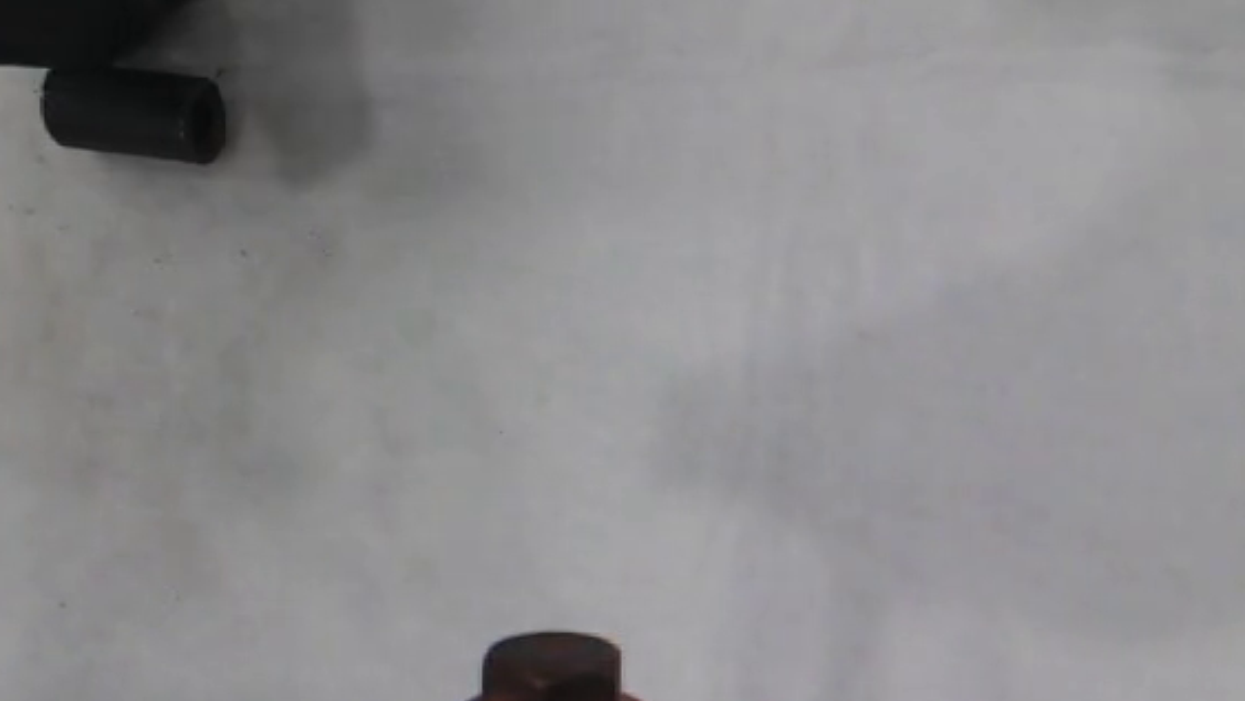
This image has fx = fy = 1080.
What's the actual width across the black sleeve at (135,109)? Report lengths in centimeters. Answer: Roughly 1.7 cm.
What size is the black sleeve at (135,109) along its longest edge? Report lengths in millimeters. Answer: My estimate is 38 mm.
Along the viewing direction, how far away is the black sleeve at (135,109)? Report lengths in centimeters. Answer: Its depth is about 22.3 cm.
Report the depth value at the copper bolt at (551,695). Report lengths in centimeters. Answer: That's 9.7 cm.
